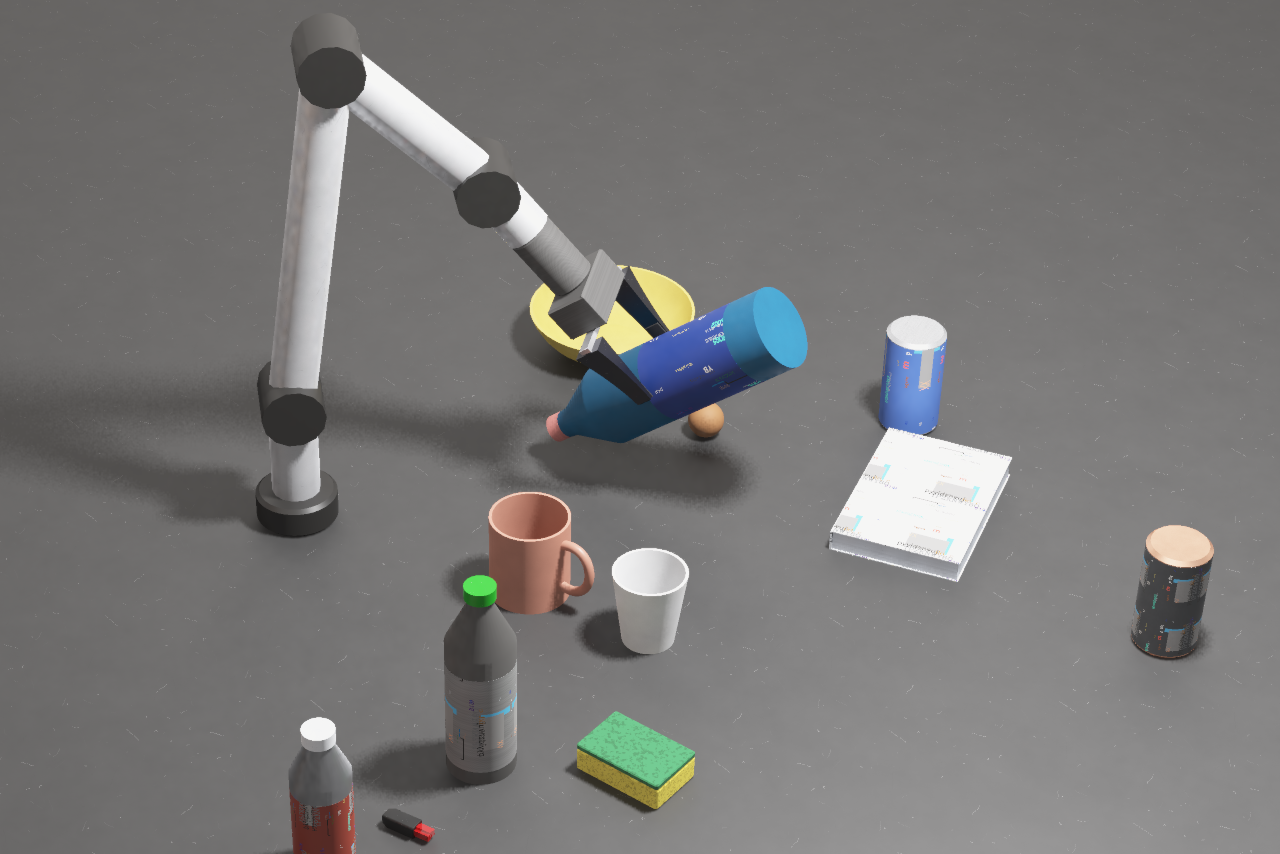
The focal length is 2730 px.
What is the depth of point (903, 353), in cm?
295.8
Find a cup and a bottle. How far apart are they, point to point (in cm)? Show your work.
Cup: pixel (649, 598), depth ≈ 264.8 cm
Bottle: pixel (480, 688), depth ≈ 247.4 cm
Offset across the image ≈ 16.9 cm
Depth offset = 264.8 − 247.4 = 17.4 cm
Total distance = √(offset across the image² + depth offset²) = √(16.9² + 17.4²) = 24.3 cm
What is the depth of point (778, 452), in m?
2.990
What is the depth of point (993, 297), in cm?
326.2
